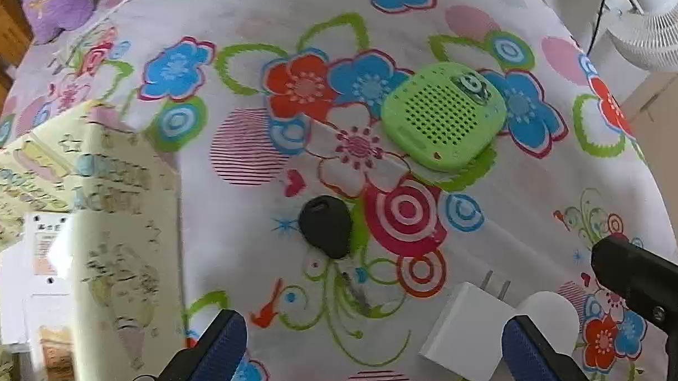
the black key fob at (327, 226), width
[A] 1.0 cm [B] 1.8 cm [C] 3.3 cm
C
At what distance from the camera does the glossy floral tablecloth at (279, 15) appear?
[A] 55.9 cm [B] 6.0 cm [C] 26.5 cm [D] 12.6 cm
C
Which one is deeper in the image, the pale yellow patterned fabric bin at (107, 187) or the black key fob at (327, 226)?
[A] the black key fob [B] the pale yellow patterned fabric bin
A
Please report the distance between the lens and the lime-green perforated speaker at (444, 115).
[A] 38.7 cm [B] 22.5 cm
B
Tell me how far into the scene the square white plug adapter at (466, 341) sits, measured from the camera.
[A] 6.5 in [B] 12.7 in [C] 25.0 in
A
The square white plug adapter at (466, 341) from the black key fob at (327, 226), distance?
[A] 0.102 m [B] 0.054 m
A
